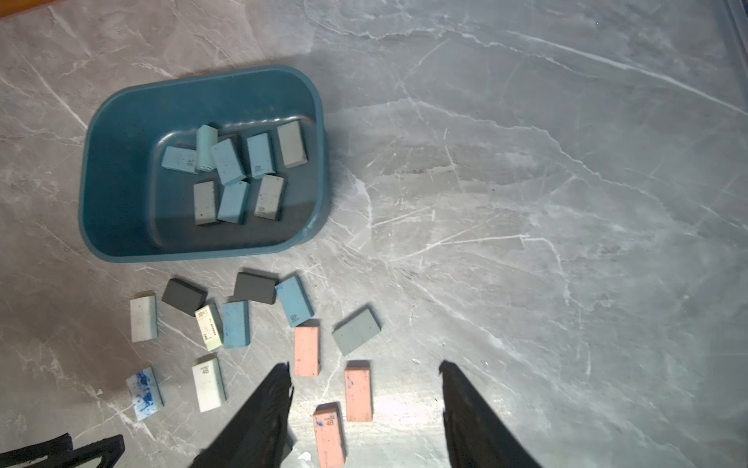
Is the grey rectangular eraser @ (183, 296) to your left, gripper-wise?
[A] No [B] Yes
B
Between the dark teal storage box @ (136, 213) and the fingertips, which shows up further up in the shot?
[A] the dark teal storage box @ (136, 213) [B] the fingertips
A
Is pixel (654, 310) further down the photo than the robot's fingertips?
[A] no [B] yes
A
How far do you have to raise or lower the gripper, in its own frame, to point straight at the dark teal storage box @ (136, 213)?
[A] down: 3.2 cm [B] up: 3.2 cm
A
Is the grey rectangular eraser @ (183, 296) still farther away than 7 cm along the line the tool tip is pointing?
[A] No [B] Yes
B
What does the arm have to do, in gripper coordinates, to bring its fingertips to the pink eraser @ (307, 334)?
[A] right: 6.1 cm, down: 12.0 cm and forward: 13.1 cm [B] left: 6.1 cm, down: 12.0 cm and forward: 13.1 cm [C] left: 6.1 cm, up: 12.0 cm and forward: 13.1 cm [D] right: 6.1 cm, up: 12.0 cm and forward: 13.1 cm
B
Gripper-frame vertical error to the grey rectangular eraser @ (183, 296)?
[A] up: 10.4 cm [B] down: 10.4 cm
B
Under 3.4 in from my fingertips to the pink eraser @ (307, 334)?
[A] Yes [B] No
B
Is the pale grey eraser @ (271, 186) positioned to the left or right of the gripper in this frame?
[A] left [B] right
A
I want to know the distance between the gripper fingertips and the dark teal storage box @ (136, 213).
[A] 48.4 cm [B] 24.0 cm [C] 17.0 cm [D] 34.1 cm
D
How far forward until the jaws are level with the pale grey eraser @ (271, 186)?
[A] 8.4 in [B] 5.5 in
A
